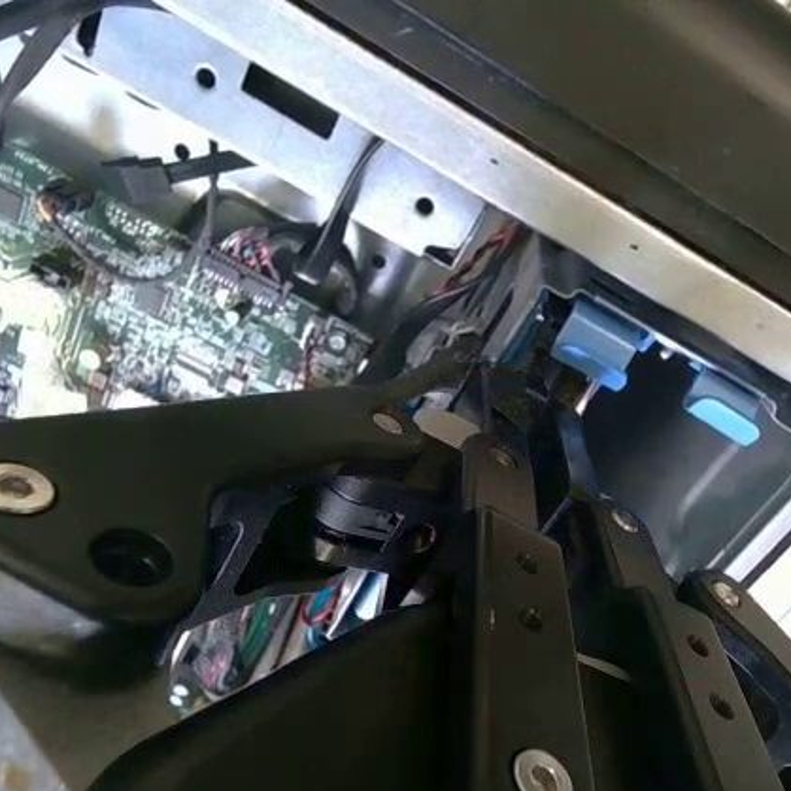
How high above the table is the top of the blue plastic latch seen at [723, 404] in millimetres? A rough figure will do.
Its top is 157 millimetres up.
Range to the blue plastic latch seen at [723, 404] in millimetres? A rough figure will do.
153 millimetres.
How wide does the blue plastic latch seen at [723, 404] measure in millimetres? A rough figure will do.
Best guess: 11 millimetres.
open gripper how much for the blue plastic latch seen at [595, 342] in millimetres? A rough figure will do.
15 millimetres wide.
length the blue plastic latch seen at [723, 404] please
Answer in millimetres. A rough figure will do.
Probably 16 millimetres.
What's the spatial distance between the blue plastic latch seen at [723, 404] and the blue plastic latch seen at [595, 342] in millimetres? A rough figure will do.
Just about 30 millimetres.
